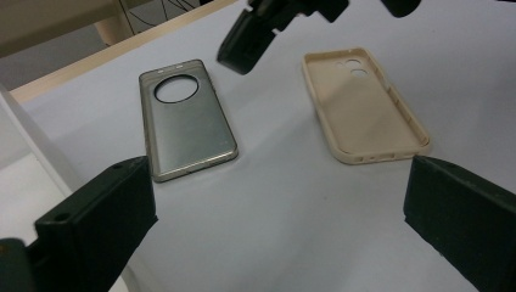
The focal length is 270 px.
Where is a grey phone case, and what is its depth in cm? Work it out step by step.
Position in the image: (190, 142)
Edge pixels: (144, 129), (220, 107)
Span in pixels = √((220 - 144)² + (129 - 107)²) = 79 px
True span ≈ 8.2 cm
Depth = focal length × true span / span in pixels = 270 × 8.2 / 79 = 28.0 cm
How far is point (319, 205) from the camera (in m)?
0.201
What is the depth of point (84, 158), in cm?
25.1
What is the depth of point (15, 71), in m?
1.816
